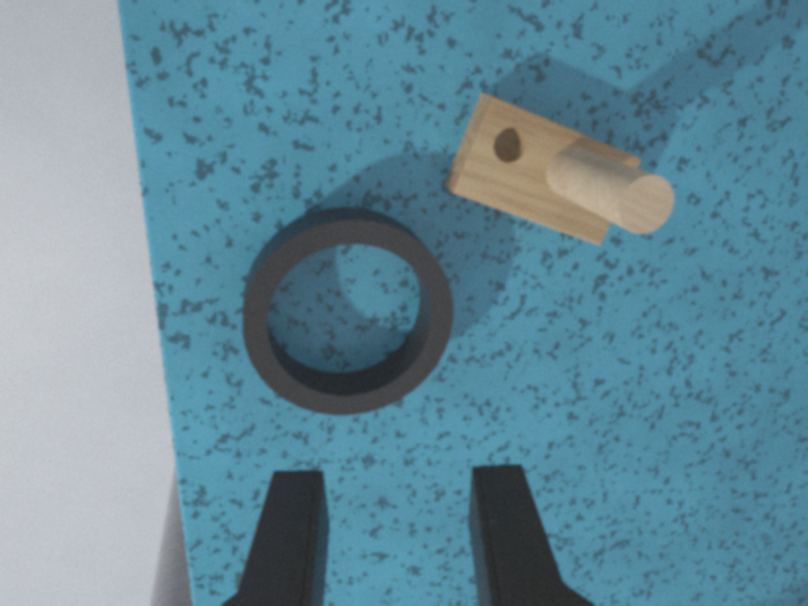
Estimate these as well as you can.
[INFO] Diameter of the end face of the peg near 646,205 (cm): 2
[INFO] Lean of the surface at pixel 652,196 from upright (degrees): 90
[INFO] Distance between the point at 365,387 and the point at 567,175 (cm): 14
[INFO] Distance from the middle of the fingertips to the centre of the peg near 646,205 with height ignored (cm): 12
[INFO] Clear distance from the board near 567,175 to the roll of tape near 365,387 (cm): 3
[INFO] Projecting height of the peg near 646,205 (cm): 7
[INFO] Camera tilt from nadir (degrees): 25
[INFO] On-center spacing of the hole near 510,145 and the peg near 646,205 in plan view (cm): 3
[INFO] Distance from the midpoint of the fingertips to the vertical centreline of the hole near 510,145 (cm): 9
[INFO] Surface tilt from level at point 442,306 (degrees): 0
